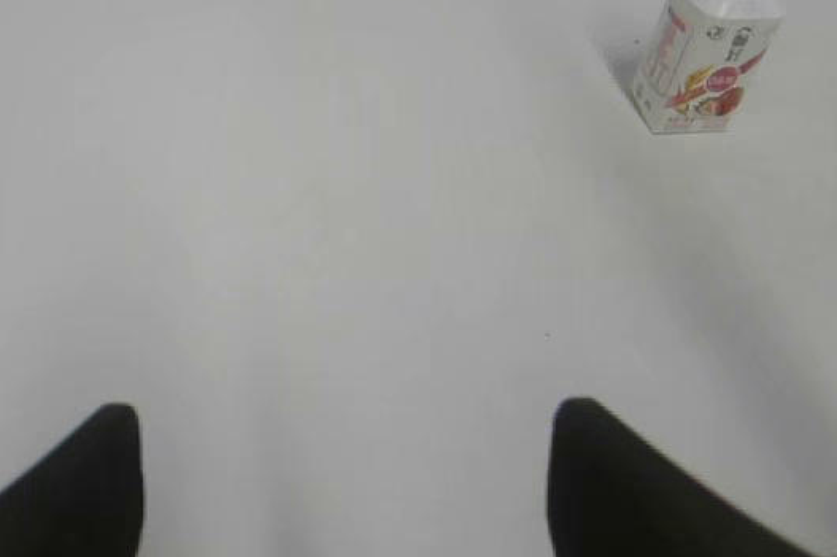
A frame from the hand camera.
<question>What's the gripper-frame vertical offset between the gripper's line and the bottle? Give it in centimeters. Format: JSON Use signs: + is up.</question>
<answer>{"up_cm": 3.7}</answer>
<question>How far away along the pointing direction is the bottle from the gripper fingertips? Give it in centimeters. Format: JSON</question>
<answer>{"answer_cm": 29.8}</answer>
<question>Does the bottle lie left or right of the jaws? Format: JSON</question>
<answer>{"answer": "right"}</answer>
